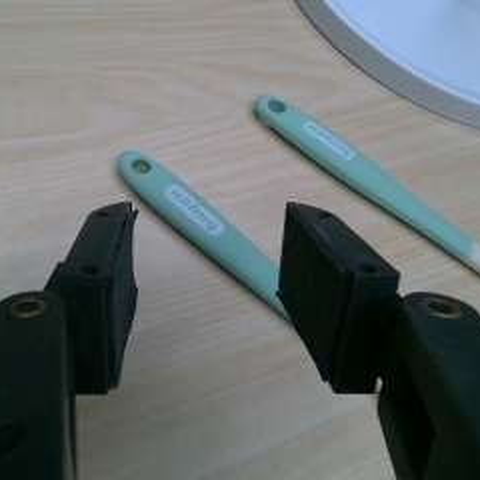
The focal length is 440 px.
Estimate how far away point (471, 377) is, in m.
0.058
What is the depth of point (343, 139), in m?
0.183
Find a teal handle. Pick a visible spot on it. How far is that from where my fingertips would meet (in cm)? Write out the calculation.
Where the fingertips would meet: pixel (216, 269), depth ≈ 11.4 cm
Teal handle: pixel (317, 141), depth ≈ 17.9 cm
Forward = object depth - fingertip depth = 17.9 - 11.4 = 6.5 cm
Right of the fingertips ≈ 4.7 cm
Down from the fingertips ≈ -4.9 cm
Total distance = sqrt(forward^2 + right^2 + down^2) = sqrt(6.5^2 + 4.7^2 + (-4.9)^2) = 9.4 cm
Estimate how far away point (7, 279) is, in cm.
13.3
